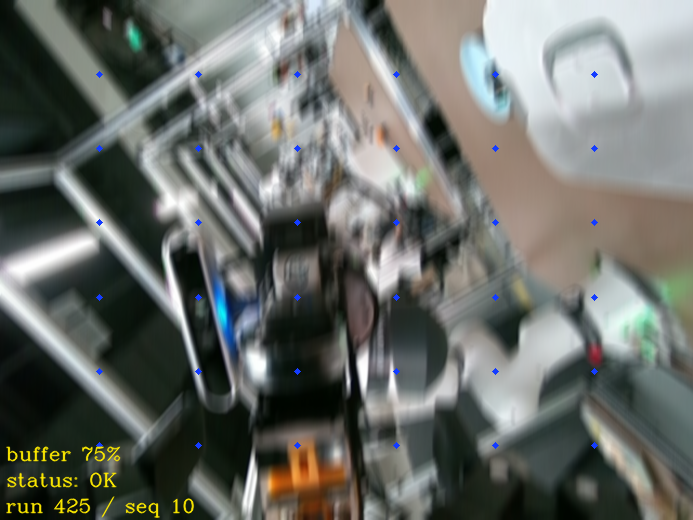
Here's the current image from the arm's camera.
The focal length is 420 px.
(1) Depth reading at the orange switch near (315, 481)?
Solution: 24.9 cm
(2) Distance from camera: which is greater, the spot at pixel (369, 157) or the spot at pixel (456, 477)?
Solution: The spot at pixel (369, 157)
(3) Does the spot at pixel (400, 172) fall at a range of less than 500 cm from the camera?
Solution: Yes
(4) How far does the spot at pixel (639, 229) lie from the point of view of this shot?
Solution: 73.1 cm
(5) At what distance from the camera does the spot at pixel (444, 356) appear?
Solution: 45.7 cm
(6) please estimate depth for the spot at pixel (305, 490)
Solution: 24.9 cm
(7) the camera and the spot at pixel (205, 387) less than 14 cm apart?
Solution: No
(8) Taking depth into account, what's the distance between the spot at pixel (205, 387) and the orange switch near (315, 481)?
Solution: 9.4 cm
